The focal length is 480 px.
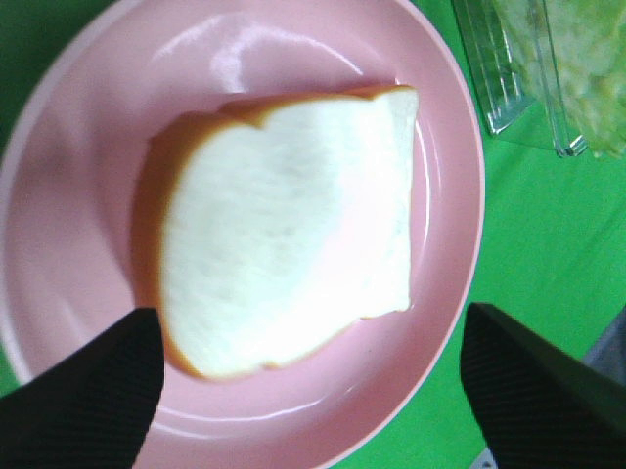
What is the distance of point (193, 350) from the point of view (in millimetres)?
173

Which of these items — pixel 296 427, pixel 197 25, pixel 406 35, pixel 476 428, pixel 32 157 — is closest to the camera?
pixel 32 157

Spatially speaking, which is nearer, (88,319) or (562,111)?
(88,319)

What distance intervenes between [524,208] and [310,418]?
0.635 ft

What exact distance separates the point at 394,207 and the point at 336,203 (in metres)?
0.03

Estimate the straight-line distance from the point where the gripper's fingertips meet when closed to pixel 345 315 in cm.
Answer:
9.3

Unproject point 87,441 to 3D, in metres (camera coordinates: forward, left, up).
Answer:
(0.082, 0.038, -0.039)

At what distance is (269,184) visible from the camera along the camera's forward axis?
174 mm

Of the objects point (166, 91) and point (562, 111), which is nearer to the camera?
point (166, 91)

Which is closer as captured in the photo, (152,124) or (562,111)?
(152,124)

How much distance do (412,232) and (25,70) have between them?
0.18 m

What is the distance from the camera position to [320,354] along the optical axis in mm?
239

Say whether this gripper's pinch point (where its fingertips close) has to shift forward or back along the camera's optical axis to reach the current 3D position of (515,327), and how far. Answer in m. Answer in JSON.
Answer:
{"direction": "back", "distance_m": 0.018}

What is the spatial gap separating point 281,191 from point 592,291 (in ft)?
1.08

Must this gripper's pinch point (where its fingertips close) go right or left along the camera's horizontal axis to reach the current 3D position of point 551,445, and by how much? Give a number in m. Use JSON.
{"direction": "right", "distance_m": 0.041}

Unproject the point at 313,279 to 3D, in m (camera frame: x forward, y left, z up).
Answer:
(0.196, -0.001, -0.027)

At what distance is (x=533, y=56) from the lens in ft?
0.77

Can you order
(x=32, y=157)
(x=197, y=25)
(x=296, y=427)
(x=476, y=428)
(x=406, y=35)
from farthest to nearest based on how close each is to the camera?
(x=476, y=428) > (x=296, y=427) > (x=406, y=35) > (x=197, y=25) > (x=32, y=157)

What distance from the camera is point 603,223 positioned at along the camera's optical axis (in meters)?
0.38

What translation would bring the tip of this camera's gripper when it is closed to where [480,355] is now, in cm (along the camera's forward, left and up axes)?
(-1.1, -3.8, 0.0)

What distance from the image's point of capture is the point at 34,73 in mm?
153

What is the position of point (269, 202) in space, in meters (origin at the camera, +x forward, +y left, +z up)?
(0.176, 0.015, 0.004)

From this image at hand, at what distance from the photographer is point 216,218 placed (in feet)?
0.55

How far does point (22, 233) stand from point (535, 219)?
11.81 inches

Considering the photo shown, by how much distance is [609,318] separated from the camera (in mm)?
418

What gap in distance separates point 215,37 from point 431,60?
9.4cm

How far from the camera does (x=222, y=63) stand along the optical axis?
17.3 cm
